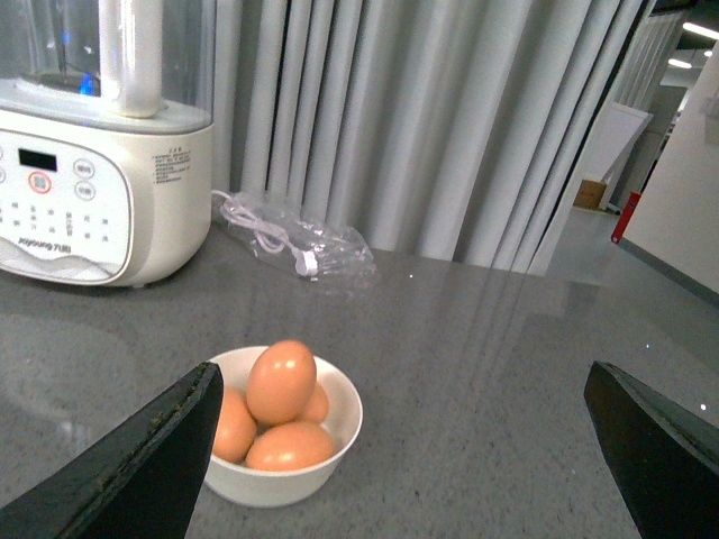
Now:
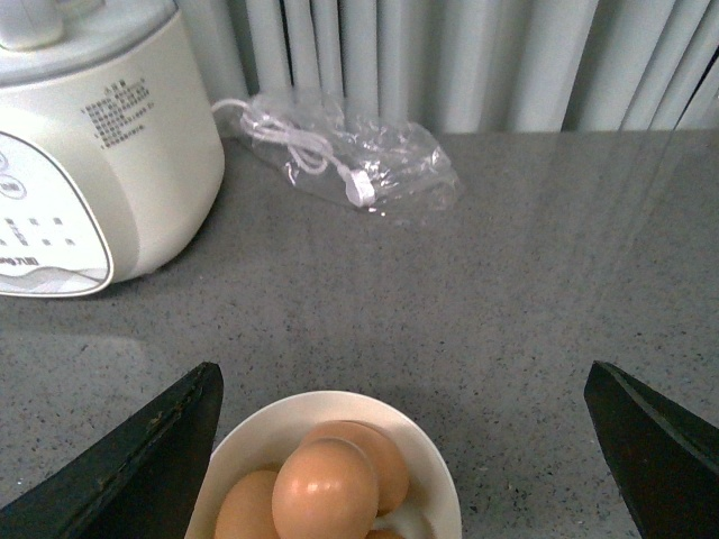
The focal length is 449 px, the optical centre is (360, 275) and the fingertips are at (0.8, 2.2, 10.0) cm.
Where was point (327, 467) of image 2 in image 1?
[287, 356]
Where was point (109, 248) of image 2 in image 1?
[131, 249]
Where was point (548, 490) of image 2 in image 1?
[419, 440]
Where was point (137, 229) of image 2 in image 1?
[151, 244]
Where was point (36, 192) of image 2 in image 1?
[101, 198]
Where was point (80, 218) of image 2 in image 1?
[122, 222]
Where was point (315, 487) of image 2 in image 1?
[277, 366]
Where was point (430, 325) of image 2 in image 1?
[348, 348]
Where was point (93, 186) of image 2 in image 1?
[140, 204]
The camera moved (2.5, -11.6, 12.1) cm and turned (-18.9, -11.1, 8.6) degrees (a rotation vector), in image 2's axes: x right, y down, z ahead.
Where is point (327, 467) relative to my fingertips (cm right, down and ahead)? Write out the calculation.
In image 1: (287, 356)
Lens distortion: small
With the camera's turn undone = (287, 356) rotated by (18.9, 11.1, -8.6) degrees = (377, 210)
Disparity in y = 210 - 467 = -257 px
Pixels from centre = 210 - 275 = -65 px
Depth = (focal length * move down - pixels from centre * move ahead) / disparity = (449 * (-11.6) - (-65) * 12.1) / (-257) = (-5208.4 - (-786.5)) / (-257) = -4421.9 / (-257) = 17.2 cm
Right of the camera = (x - centre x) * depth / focal length = (327 - 360) * 17.2 / 449 = -1.3 cm
Down from the camera = (y - centre y) * depth / focal length = (467 - 275) * 17.2 / 449 = 7.4 cm
Offset = (right, down, depth) - fingertips = (-1.3, 7.4, 17.2) - (0.8, 2.2, 10.0) = (-2.1, 5.2, 7.2) cm
Is that point where the fingertips would close? no
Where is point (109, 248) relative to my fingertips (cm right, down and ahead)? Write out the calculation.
In image 1: (131, 249)
Lens distortion: small
With the camera's turn undone = (131, 249) rotated by (18.9, 11.1, -8.6) degrees = (210, 129)
Disparity in y = 129 - 248 = -119 px
Pixels from centre = 129 - 275 = -146 px
Depth = (focal length * move down - pixels from centre * move ahead) / disparity = (449 * (-11.6) - (-146) * 12.1) / (-119) = (-5208.4 - (-1766.6)) / (-119) = -3441.8 / (-119) = 28.9 cm
Right of the camera = (x - centre x) * depth / focal length = (109 - 360) * 28.9 / 449 = -16.2 cm
Down from the camera = (y - centre y) * depth / focal length = (248 - 275) * 28.9 / 449 = -1.7 cm
Offset = (right, down, depth) - fingertips = (-16.2, -1.7, 28.9) - (0.8, 2.2, 10.0) = (-17.0, -3.9, 18.9) cm
Is that point where the fingertips would close? no
